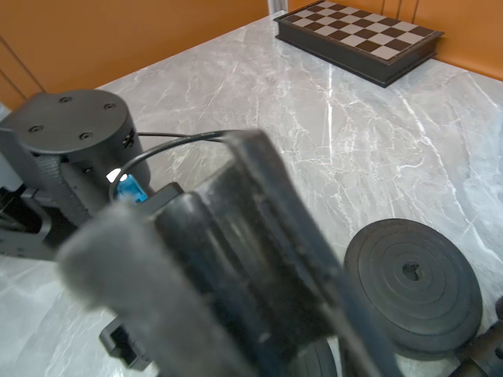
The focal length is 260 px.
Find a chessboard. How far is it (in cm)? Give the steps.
Location: (330, 28)
Edge pixels: (276, 19), (421, 61)
Span in the image = sqrt((421 - 276)**2 + (61 - 19)**2) = 151 px
Actual span ~ 32.1 cm
Distance from the camera = focal length * actual span / span in the image = 260 * 32.1 / 151 = 55.3 cm
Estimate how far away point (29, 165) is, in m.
0.161
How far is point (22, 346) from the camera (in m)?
0.232
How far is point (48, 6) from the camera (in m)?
0.474
